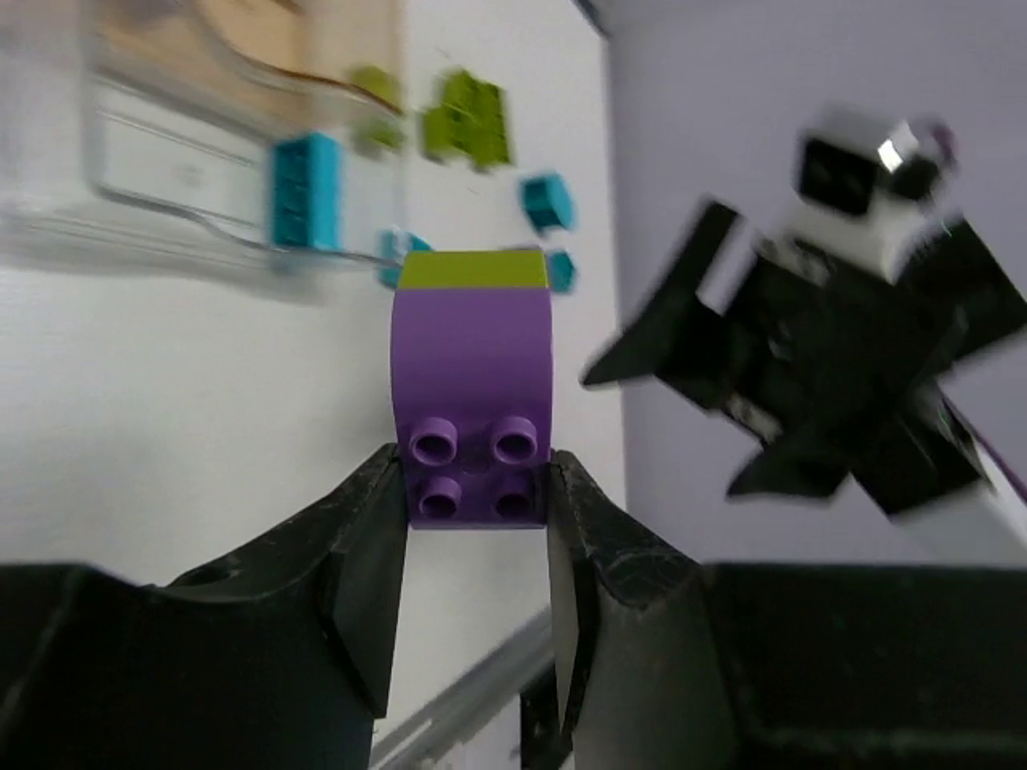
In the camera image, is the cyan rounded lego @ x=548, y=201 up or down from the purple brick @ x=472, y=348?
Answer: Up
Is the purple brick @ x=472, y=348 skinnier than 2 in? Answer yes or no.
Answer: Yes
Relative to the purple brick @ x=472, y=348, is the cyan rounded lego @ x=548, y=201 closer to or farther from the camera?
Answer: Farther
